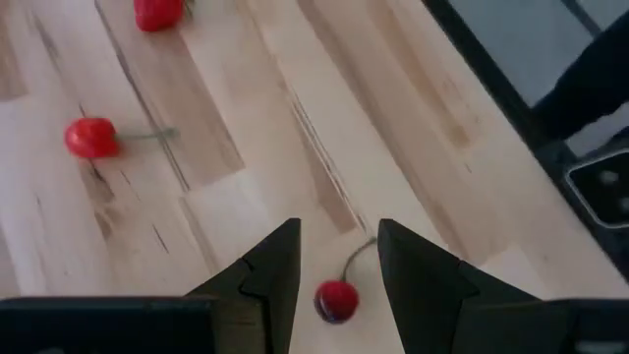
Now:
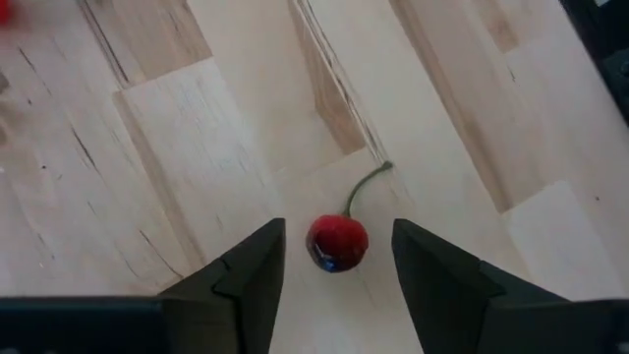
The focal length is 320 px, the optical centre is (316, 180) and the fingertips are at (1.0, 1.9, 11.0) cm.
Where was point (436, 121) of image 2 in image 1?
[410, 207]
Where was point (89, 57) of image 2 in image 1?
[164, 173]
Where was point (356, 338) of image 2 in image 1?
out of view
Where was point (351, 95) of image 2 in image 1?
[345, 191]
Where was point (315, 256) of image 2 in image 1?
[321, 312]
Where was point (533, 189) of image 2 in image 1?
[490, 251]
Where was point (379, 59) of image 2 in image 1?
[365, 163]
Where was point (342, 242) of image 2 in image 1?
[340, 299]
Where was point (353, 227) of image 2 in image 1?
[348, 289]
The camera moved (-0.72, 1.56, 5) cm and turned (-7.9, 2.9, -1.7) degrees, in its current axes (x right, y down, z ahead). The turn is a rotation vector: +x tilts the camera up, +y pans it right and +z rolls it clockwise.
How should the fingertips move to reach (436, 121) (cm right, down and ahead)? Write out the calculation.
Match in image 1: (410, 207)
Lens distortion: small
Without the rotation = (410, 207) rotated by (7.9, -2.9, 1.7) degrees = (392, 165)
Disparity in x = 392 − 436 = -44 px
Pixels from centre = 392 − 316 = 76 px
Depth = (focal length × move right − pixels from centre × move ahead) ÷ disparity = (320 × (-0.72) − 76 × 5) ÷ (-44) = (-230.4 − 380) ÷ (-44) = -610.4 ÷ (-44) = 13.9 cm
Right of the camera = (x − centre x) × depth ÷ focal length = (436 − 316) × 13.9 ÷ 320 = 5.2 cm
Down from the camera = (y − centre y) × depth ÷ focal length = (121 − 180) × 13.9 ÷ 320 = -2.6 cm
Offset = (right, down, depth) − fingertips = (5.2, -2.6, 13.9) − (1.0, 1.9, 11.0) = (4.2, -4.5, 2.9) cm
Between the fingers? no
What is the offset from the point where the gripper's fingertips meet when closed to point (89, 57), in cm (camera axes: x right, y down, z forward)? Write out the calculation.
Match in image 1: (164, 173)
Lens distortion: small
Without the rotation = (164, 173) rotated by (7.9, -2.9, 1.7) degrees = (142, 123)
Disparity in y = 123 − 57 = 66 px
Pixels from centre = 123 − 180 = -57 px
Depth = (focal length × move down − pixels from centre × move ahead) ÷ disparity = (320 × 1.56 − (-57) × 5) ÷ 66 = (499.2 − (-285)) ÷ 66 = 784.2 ÷ 66 = 11.9 cm
Right of the camera ≈ -8.6 cm
Down from the camera ≈ -4.7 cm
Offset = (right, down, depth) − fingertips = (-8.6, -4.7, 11.9) − (1.0, 1.9, 11.0) = (-9.6, -6.6, 0.9) cm
Between the fingers? no
